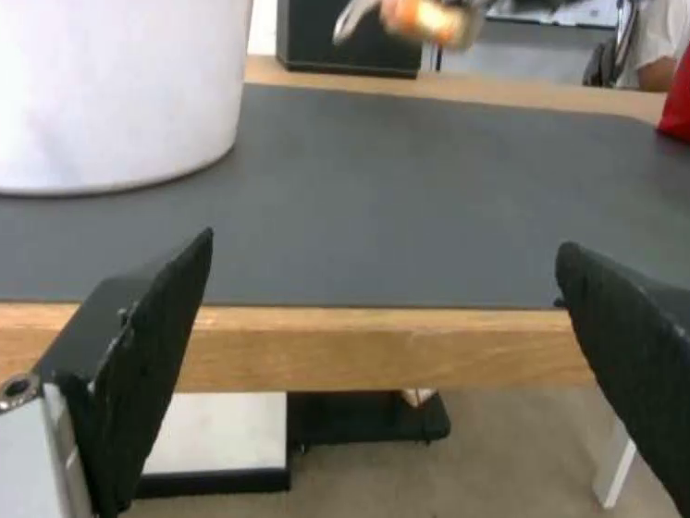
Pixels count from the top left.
1. What's the distance to the point at <621, 444> from the camera position? Reply in plain English.
The camera is 1115mm from the point at <621, 444>.
2. Depth estimate for the point at <129, 89>, please. Reply in plain English.
Depth: 232mm.
3. If I'm looking through this camera, how far away is the point at <167, 477>? Reply in plain English.
Roughly 1038mm from the viewpoint.
4. Which sits further from the lens, the point at <336, 122> or the point at <585, 308>? Reply in plain English.
It's the point at <336, 122>.
5. Does the point at <540, 119> or the point at <687, 247> sit farther from the camera? Reply in plain English.
The point at <540, 119> lies farther out.
